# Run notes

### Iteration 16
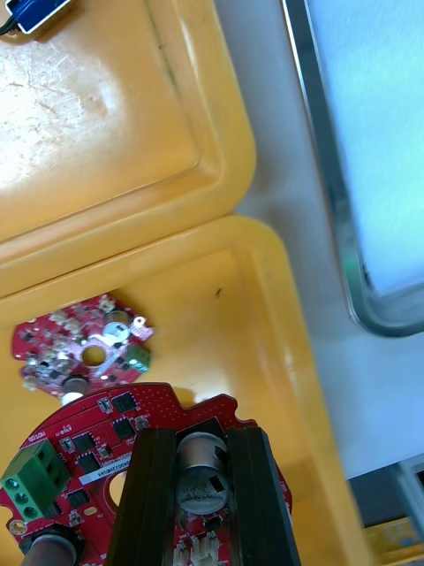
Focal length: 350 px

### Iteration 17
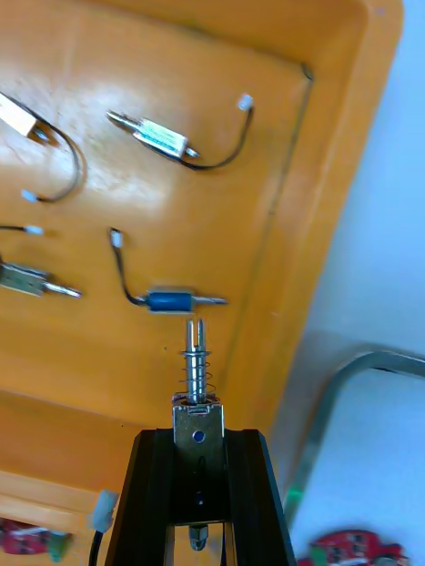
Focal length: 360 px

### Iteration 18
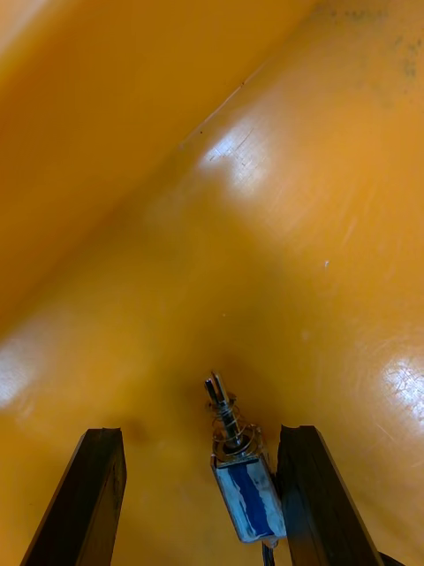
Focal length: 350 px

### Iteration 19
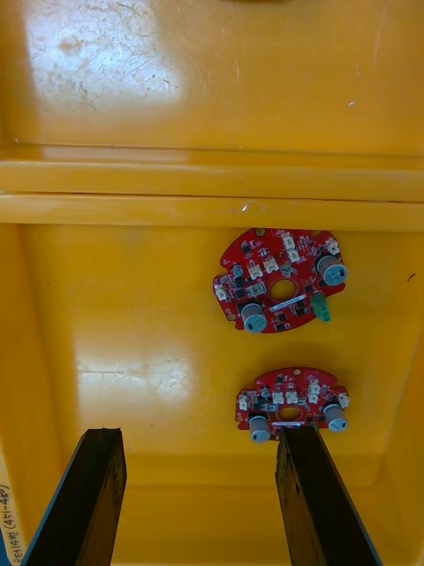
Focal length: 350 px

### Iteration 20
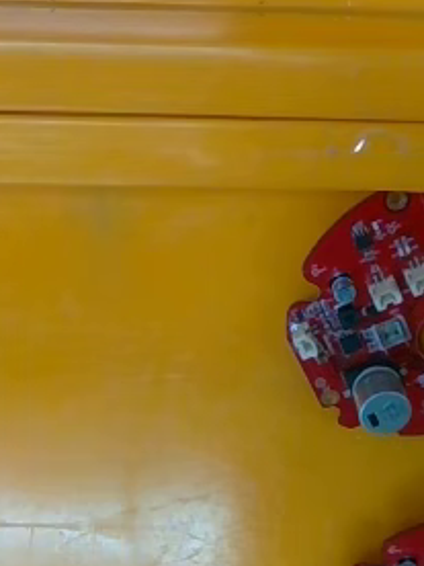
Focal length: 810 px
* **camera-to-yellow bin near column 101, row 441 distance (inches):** 11
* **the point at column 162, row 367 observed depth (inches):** 10
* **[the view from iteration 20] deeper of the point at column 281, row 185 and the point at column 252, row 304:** point at column 252, row 304
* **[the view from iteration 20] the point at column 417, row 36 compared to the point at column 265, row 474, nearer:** point at column 417, row 36
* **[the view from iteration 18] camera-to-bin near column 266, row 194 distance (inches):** 4
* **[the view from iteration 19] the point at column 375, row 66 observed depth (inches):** 8
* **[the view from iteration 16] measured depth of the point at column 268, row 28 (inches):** 8
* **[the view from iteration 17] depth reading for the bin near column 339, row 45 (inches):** 8
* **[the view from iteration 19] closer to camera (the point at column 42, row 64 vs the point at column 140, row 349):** point at column 42, row 64
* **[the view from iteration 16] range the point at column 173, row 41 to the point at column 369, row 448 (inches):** 13
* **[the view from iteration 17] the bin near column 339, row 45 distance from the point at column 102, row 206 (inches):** 7
